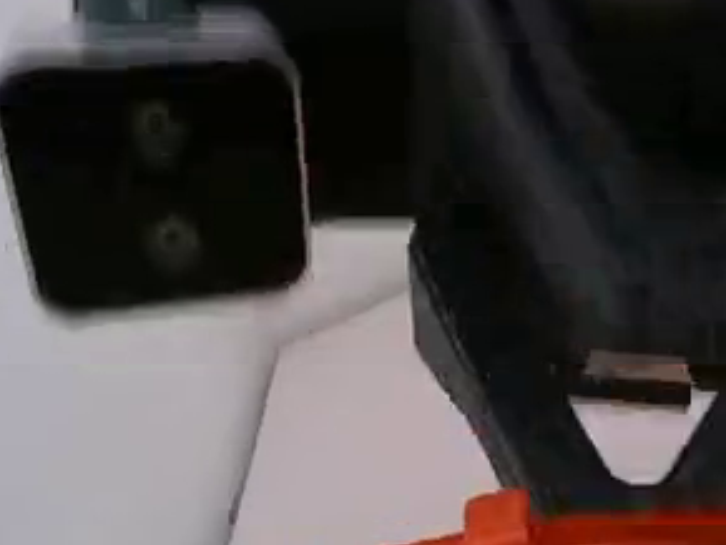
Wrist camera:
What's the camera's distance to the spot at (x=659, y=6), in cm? Roughly 12.4 centimeters from the viewpoint.
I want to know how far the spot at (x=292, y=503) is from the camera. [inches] Maybe 30.0 inches.
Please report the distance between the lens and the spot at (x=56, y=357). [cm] I'd say 70.7 centimeters.
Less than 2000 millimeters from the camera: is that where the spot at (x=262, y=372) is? Yep
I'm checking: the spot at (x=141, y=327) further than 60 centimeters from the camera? Yep
